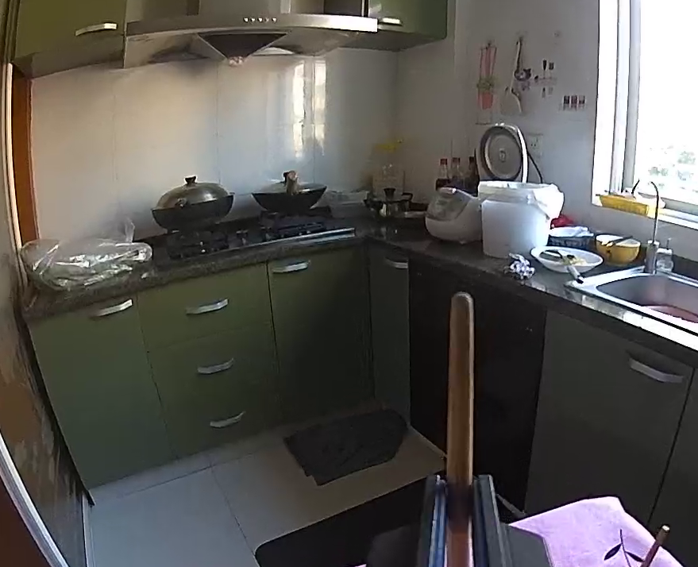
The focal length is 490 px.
Where along the depth axis is the steel range hood at (251, 12), counting from the camera?
A) 15ft B) 3ft C) 5ft D) 9ft
=> C
Where along the depth axis is the spot at pixel (237, 234), counting from the camera?
A) 6ft B) 1ft C) 3ft
=> A
Where along the depth axis is the spot at pixel (192, 529), counting from the camera?
A) 9ft B) 3ft C) 5ft
=> C
